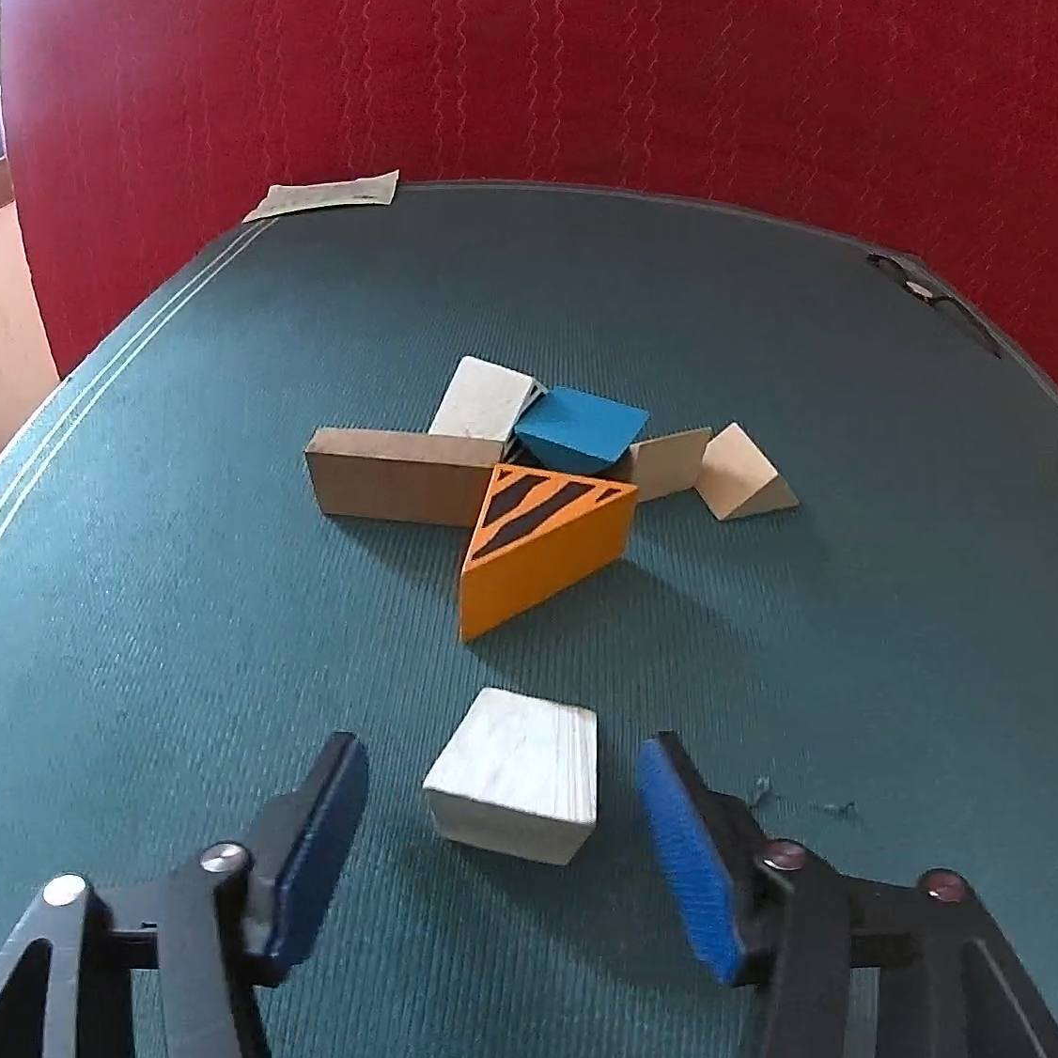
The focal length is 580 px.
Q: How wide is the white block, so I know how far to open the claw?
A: 3.2 cm.
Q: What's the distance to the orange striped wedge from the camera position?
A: 14.7 cm.
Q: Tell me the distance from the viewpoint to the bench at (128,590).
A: 16.2 cm.
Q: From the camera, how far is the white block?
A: 10.8 cm.
